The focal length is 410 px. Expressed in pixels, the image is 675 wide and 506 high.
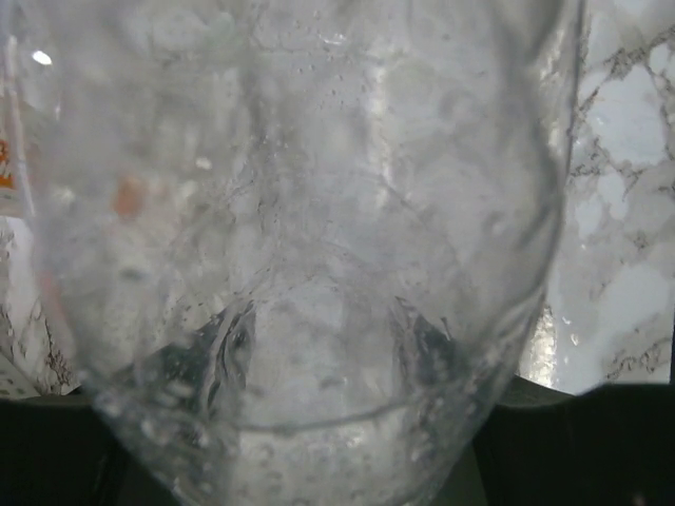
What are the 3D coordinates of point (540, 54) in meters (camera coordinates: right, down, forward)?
(0.131, -0.133, 0.268)

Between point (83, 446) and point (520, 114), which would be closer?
point (83, 446)

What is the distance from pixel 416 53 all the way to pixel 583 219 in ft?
0.505

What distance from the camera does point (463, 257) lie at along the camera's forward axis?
0.843 feet

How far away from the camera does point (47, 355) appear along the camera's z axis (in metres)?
0.309

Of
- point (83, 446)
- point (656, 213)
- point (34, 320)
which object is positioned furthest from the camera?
point (34, 320)

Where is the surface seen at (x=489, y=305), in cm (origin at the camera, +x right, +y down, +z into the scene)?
(8.8, 2.8, 24.3)

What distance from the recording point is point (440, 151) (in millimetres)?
277

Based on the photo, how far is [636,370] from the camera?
0.228m

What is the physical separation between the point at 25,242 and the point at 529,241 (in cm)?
36.8

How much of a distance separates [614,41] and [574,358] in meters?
0.186

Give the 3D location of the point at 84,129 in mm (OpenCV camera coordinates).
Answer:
(-192, -97, 308)

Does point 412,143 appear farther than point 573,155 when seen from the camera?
Yes

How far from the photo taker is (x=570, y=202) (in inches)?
9.42

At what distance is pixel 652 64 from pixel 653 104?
0.023m

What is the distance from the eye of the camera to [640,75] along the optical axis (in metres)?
0.235

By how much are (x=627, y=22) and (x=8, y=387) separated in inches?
18.04

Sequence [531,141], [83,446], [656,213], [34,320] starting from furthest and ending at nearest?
[34,320] → [531,141] → [656,213] → [83,446]

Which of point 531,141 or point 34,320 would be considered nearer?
point 531,141

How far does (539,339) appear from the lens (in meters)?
0.239

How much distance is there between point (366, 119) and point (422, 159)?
0.048 m

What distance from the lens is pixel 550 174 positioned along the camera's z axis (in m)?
0.258

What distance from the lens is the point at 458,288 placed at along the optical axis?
0.820ft
